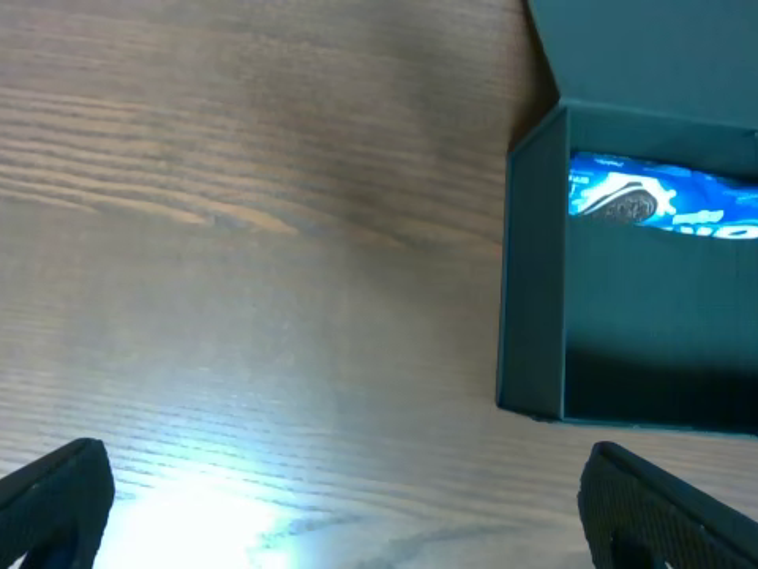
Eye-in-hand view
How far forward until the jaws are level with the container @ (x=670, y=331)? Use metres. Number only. 0.241
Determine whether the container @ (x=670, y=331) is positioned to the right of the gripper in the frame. yes
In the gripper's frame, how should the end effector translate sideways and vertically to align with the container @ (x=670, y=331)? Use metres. 0.234 to the right, 0.116 down
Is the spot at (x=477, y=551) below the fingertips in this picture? yes
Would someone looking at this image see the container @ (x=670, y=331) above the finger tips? yes
